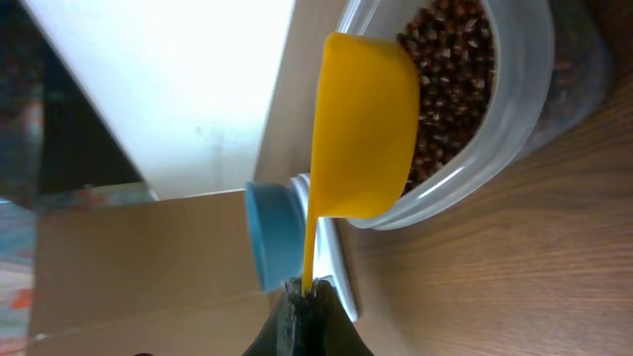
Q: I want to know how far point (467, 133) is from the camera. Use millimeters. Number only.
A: 159
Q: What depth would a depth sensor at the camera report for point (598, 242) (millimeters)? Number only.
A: 141
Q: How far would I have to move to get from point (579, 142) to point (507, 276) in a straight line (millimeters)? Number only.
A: 86
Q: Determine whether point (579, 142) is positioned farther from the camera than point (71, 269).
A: no
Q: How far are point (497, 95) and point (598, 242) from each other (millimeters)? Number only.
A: 101
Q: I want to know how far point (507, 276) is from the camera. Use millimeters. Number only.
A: 187
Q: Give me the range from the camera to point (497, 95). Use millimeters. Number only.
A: 95
